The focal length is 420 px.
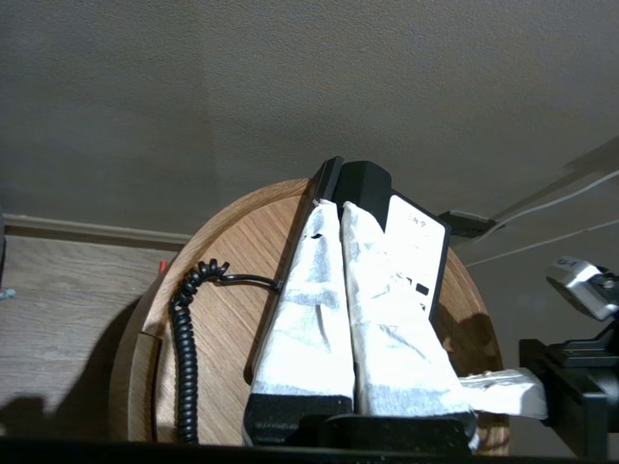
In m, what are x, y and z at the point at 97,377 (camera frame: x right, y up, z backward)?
(-0.423, -0.291, -0.825)

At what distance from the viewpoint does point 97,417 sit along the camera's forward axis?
804 millimetres

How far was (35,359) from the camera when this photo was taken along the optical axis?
2.557 ft

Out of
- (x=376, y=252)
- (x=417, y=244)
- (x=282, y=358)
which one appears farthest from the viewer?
(x=417, y=244)

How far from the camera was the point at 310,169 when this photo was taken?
1.999 feet

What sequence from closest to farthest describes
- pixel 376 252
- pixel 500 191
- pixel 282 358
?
pixel 282 358, pixel 376 252, pixel 500 191

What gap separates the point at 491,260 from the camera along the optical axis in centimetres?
119.0

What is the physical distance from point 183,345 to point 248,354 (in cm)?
5.9

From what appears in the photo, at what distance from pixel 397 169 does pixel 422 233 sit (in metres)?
0.227

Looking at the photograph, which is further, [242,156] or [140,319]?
[242,156]

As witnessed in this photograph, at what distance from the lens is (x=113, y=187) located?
0.624 m

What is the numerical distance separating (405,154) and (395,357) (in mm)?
539

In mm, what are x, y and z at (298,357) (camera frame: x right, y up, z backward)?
(-2, -24, -80)

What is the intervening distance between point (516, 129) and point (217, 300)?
0.434m

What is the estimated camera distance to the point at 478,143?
573mm

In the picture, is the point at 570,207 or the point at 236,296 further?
the point at 570,207

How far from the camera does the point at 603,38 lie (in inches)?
15.83

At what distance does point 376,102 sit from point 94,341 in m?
0.724

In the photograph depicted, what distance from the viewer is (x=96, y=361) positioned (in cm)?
83.0

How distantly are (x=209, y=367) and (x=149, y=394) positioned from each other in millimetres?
49

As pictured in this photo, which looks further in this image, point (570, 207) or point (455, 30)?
point (570, 207)

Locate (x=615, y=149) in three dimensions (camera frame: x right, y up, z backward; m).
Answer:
(0.436, 0.117, -0.610)

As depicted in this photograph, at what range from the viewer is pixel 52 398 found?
0.779 metres
